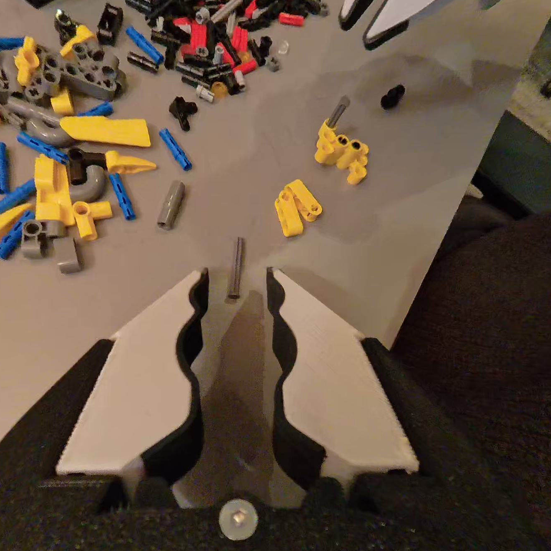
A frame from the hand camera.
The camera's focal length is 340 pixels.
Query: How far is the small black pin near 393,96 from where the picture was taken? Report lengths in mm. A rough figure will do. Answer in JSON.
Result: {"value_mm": 228}
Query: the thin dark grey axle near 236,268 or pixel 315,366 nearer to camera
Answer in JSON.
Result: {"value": "pixel 315,366"}
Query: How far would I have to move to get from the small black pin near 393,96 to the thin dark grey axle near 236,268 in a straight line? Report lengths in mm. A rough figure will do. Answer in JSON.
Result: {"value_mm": 155}
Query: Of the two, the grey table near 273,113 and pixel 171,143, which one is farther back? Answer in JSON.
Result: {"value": "grey table near 273,113"}
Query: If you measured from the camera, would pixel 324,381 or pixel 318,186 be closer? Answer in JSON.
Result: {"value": "pixel 324,381"}
